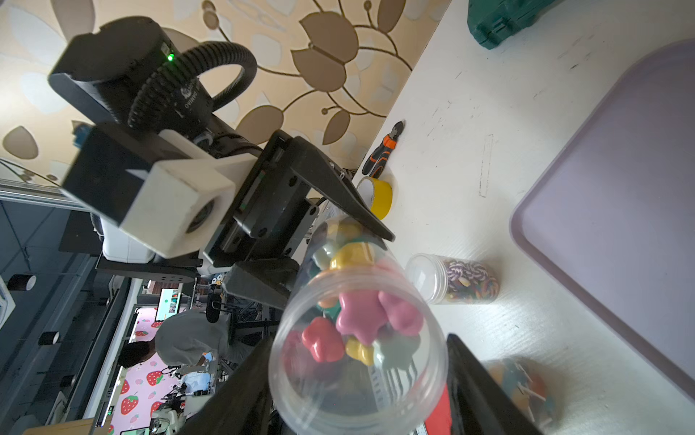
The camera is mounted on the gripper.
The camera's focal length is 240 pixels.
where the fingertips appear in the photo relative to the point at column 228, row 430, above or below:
above
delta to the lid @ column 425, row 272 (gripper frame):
79 millimetres to the right, then 90 millimetres down, then 154 millimetres forward
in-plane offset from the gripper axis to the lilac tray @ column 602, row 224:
243 millimetres to the right, then 29 millimetres down
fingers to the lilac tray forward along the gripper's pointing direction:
149 millimetres
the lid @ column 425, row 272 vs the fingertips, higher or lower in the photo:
higher
